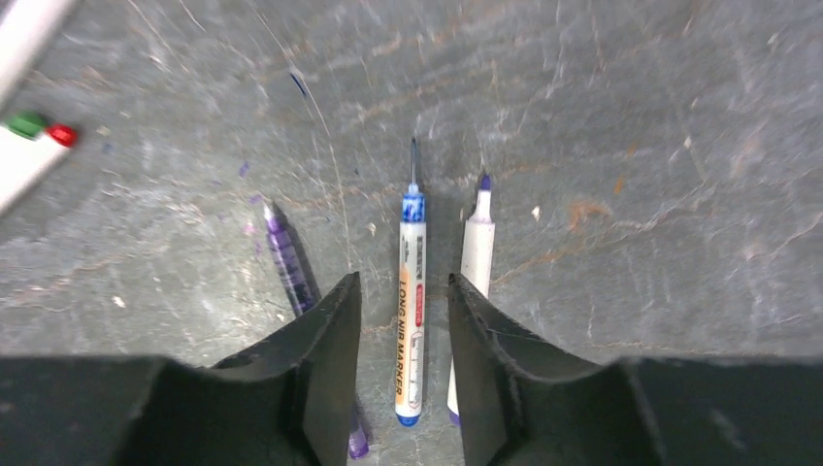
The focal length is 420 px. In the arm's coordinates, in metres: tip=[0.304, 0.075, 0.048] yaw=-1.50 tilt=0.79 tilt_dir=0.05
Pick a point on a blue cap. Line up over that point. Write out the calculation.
Blue cap: at (407, 421)
Where the gripper would land: (404, 268)
Gap right in the image ≈ 0.001 m
Gap up in the image ≈ -0.070 m
Image right, in the arm's axes = (cos(yaw), sin(yaw)) = (cos(-1.50), sin(-1.50)) = (0.071, -0.997)
Image up, in the arm's axes = (-sin(yaw), cos(yaw)) = (0.997, 0.071)
Move = gap right * image right + gap up * image up = 0.001 * (0.071, -0.997) + (-0.070) * (0.997, 0.071) = (-0.070, -0.006) m
Goal = tip + move = (0.304, 0.075) + (-0.070, -0.006) = (0.234, 0.069) m
Length of the move = sqrt((-0.070)^2 + (-0.006)^2) = 0.070 m
Lined up before the move (within 0.02 m)? 0.070 >= 0.02, so no
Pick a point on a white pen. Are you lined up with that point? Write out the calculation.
White pen: at (478, 233)
Where the gripper would land: (404, 268)
Gap right in the image ≈ 0.031 m
Gap up in the image ≈ 0.015 m
Image right, in the arm's axes = (cos(yaw), sin(yaw)) = (cos(-1.50), sin(-1.50)) = (0.071, -0.997)
Image up, in the arm's axes = (-sin(yaw), cos(yaw)) = (0.997, 0.071)
Move = gap right * image right + gap up * image up = 0.031 * (0.071, -0.997) + 0.015 * (0.997, 0.071) = (0.017, -0.030) m
Goal = tip + move = (0.304, 0.075) + (0.017, -0.030) = (0.321, 0.045) m
Length of the move = sqrt(0.017^2 + (-0.030)^2) = 0.034 m
Lined up (within 0.02 m)? 0.034 >= 0.02, so no
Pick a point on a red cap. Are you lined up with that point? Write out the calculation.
Red cap: at (64, 135)
Where the gripper would land: (404, 268)
Gap right in the image ≈ -0.139 m
Gap up in the image ≈ 0.055 m
Image right, in the arm's axes = (cos(yaw), sin(yaw)) = (cos(-1.50), sin(-1.50)) = (0.071, -0.997)
Image up, in the arm's axes = (-sin(yaw), cos(yaw)) = (0.997, 0.071)
Move = gap right * image right + gap up * image up = -0.139 * (0.071, -0.997) + 0.055 * (0.997, 0.071) = (0.045, 0.142) m
Goal = tip + move = (0.304, 0.075) + (0.045, 0.142) = (0.349, 0.217) m
Length of the move = sqrt(0.045^2 + 0.142^2) = 0.149 m
Lined up (within 0.02 m)? 0.149 >= 0.02, so no
